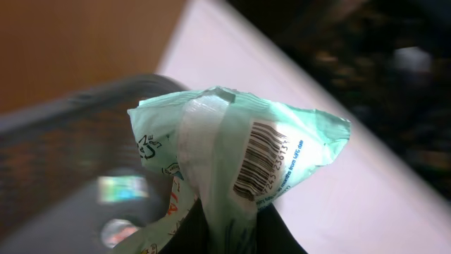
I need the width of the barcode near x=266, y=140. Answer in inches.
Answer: My estimate is 0.4 in.
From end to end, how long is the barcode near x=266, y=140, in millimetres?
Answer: It measures roughly 26 mm.
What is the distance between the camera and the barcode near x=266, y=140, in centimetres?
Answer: It's 7.7 cm away.
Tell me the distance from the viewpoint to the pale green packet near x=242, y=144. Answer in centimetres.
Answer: Its depth is about 7.9 cm.
